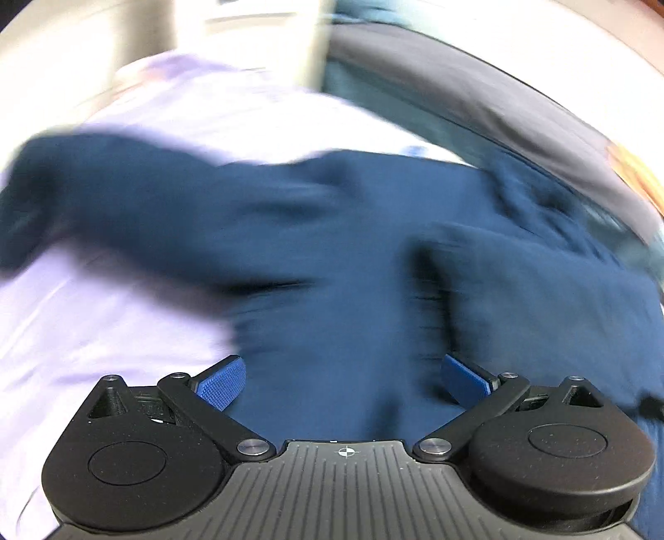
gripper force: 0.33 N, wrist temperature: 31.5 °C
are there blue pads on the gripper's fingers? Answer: yes, there are
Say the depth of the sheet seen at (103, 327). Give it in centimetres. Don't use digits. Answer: nineteen centimetres
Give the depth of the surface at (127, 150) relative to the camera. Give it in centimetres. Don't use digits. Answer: seventeen centimetres
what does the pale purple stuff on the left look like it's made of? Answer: fabric
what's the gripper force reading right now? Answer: the gripper force is reading 0.33 N.
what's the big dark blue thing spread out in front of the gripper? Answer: a piece of clothing
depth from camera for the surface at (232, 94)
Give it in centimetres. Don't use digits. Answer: forty-one centimetres
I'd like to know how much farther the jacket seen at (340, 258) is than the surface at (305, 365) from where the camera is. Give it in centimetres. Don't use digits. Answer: three centimetres
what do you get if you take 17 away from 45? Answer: 28
